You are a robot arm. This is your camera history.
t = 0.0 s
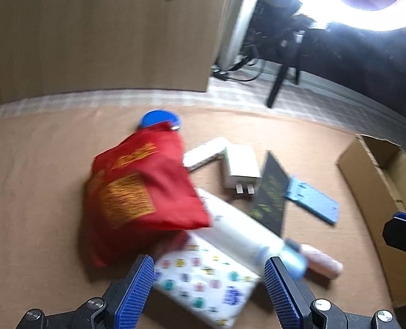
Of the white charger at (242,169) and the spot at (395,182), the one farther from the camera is the spot at (395,182).
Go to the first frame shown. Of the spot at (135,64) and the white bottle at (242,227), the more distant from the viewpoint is the spot at (135,64).
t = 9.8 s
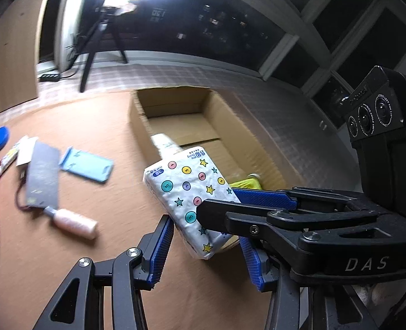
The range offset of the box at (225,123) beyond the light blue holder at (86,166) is 0.125 m.
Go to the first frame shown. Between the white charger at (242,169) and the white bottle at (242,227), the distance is 0.072 m.
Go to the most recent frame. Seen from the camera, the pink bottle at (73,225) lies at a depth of 0.141 m.
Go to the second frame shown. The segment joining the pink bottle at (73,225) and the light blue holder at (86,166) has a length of 0.087 m.
